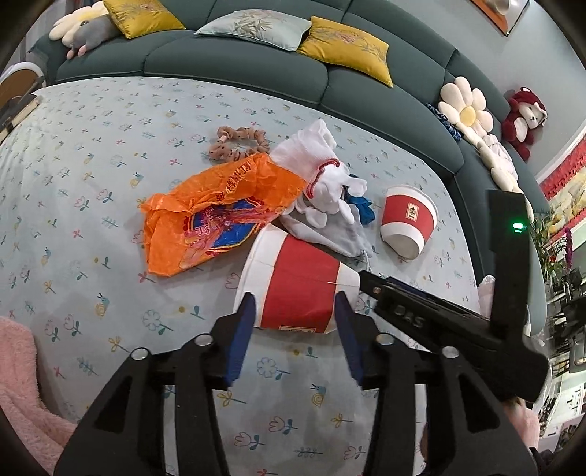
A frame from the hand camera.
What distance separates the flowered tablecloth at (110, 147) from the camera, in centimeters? 20.3cm
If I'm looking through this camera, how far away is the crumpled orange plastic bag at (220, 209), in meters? 0.192m
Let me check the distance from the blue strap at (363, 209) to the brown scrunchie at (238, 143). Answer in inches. 6.9in
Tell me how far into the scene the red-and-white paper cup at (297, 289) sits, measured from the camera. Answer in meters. 0.156m
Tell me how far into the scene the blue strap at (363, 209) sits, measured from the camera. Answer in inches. 10.1in
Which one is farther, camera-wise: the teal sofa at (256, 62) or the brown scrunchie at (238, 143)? The teal sofa
